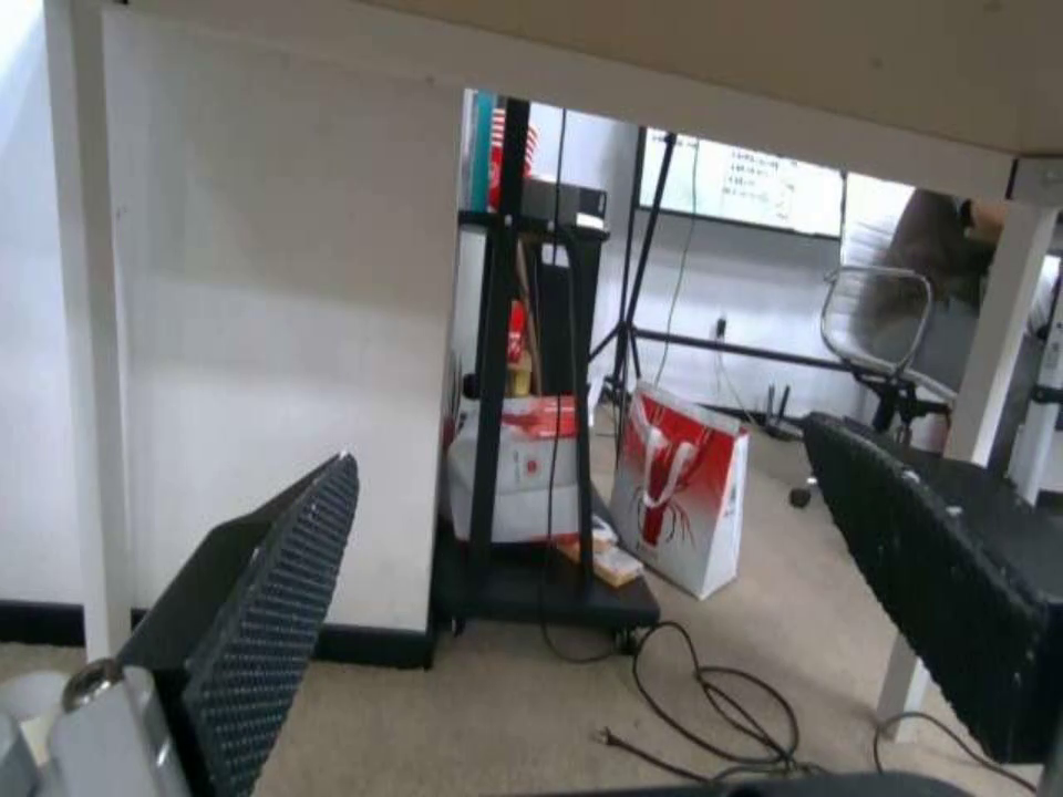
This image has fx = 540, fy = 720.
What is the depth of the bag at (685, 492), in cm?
124.7
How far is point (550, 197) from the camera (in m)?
0.91
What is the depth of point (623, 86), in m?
0.62
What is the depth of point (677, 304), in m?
2.90
